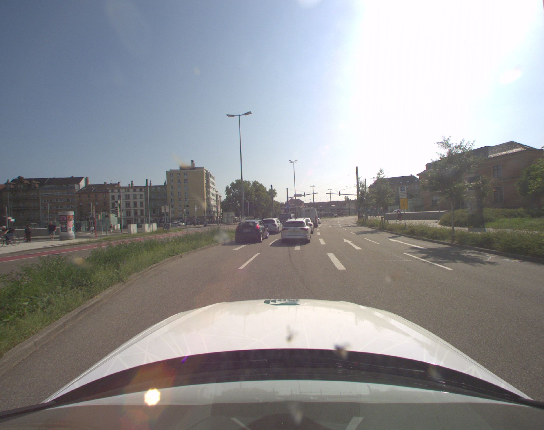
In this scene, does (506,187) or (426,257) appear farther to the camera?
(506,187)

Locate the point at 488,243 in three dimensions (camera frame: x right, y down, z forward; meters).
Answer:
(8.92, 1.16, 8.69)

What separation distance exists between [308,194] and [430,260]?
3684 cm

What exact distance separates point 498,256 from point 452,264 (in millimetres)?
2715

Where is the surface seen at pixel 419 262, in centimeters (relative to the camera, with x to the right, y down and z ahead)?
(477, 151, 687)

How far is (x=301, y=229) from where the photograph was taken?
1227 cm

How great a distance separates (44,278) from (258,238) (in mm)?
9404

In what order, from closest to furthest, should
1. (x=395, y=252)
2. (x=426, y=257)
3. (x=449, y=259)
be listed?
(x=449, y=259)
(x=426, y=257)
(x=395, y=252)

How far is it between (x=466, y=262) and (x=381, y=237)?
26.8 feet

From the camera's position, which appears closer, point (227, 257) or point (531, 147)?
point (227, 257)

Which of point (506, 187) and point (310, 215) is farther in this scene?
point (506, 187)

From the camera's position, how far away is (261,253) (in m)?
9.38

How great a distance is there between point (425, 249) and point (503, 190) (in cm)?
4747

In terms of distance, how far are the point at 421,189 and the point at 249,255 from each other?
431 inches

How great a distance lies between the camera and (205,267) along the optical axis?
6.83 m

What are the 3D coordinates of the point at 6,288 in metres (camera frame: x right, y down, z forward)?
(-5.55, 1.52, 4.73)

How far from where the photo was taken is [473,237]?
9.39m

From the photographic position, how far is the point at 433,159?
10941mm

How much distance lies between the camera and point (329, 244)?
11907 millimetres

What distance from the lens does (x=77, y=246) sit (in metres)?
16.2

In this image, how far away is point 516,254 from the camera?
279 inches

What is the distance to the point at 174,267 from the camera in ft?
22.4

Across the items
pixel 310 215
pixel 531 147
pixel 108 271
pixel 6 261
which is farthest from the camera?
pixel 531 147
